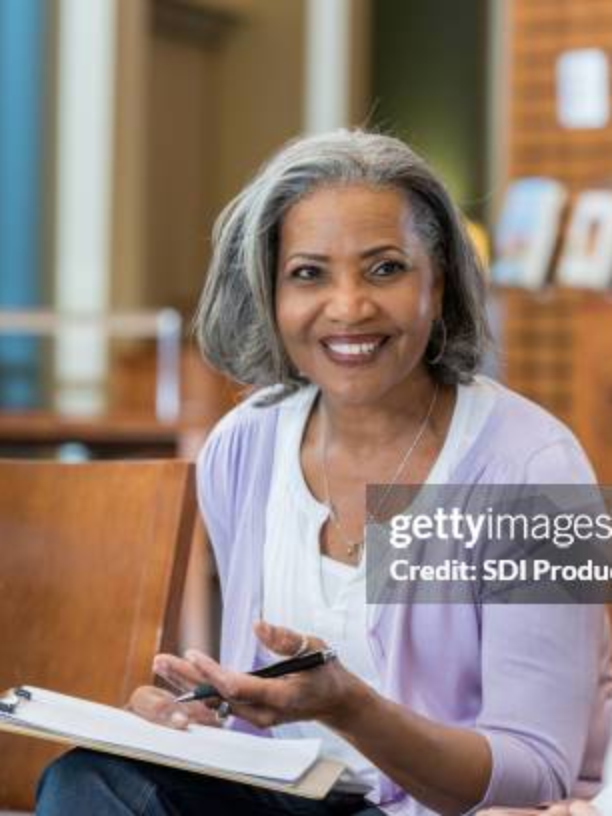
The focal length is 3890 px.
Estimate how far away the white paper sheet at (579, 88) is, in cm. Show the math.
Endpoints: (582, 48), (582, 129)
Physical size ≈ 17.8 cm
Size in the image = 129 - 48 = 81 px
Distance from the camera = focal length * physical size / size in the image = 3890 * 17.8 / 81 = 854.8 cm
